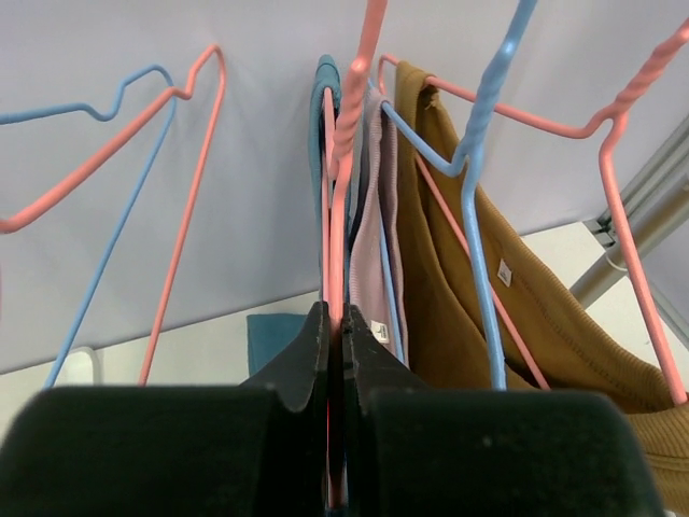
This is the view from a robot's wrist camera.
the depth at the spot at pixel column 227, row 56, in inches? 11.5 in
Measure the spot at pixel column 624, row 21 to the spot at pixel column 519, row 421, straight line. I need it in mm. 497 mm
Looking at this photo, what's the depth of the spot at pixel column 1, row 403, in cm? 49.1 cm
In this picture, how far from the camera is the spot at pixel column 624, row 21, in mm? 390 mm
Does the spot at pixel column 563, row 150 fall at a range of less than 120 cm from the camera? Yes
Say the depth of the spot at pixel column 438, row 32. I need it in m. 0.334 m
